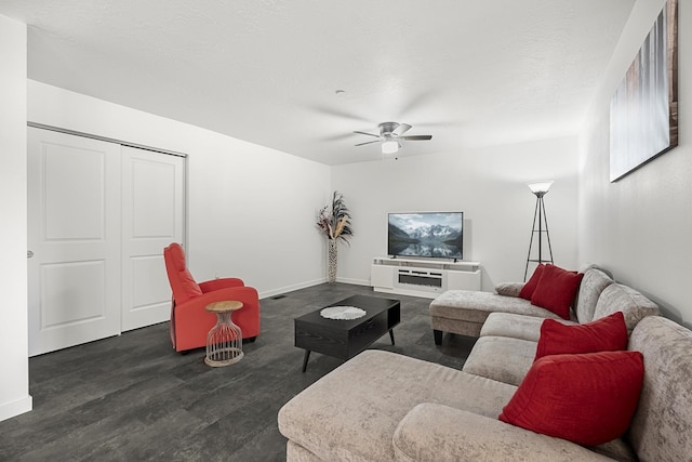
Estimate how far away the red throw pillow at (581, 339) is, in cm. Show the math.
Edges: (537, 340), (627, 331)
True span ≈ 36.5 cm
Span in pixels = √((627 − 537)² + (340 − 331)²) = 90 px
Focal length ≈ 310 px
Depth = focal length × true span ÷ span in pixels = 310 × 36.5 ÷ 90 = 125.7 cm
